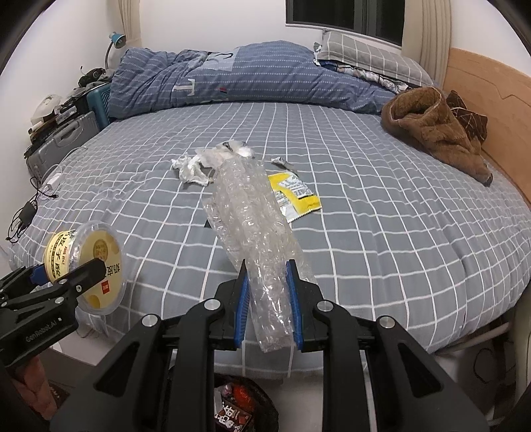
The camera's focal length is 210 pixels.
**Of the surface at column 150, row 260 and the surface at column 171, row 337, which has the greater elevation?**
The surface at column 171, row 337 is higher.

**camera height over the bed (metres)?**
It's 0.21 m up.

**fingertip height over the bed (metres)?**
I'd estimate 0.09 m.

